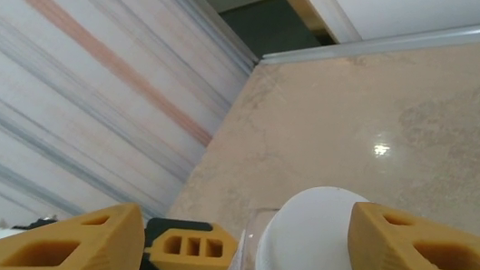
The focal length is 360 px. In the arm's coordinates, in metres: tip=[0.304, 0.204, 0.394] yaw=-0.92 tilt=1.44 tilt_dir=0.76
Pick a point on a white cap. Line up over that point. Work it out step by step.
White cap: at (303, 263)
Where the gripper would land: (272, 240)
Gap right in the image ≈ 0.007 m
Gap up in the image ≈ -0.007 m
Image right, in the arm's axes = (cos(yaw), sin(yaw)) = (cos(-0.92), sin(-0.92)) = (0.606, -0.796)
Image up, in the arm's axes = (-sin(yaw), cos(yaw)) = (0.796, 0.606)
Move = gap right × image right + gap up × image up = 0.007 × (0.606, -0.796) + (-0.007) × (0.796, 0.606) = (-0.001, -0.010) m
New position = tip + move = (0.304, 0.204) + (-0.001, -0.010) = (0.303, 0.194) m
Distance to move = √((-0.001)² + (-0.010)²) = 0.010 m
Already lined up (within 0.02 m)? 0.010 < 0.02, so yes
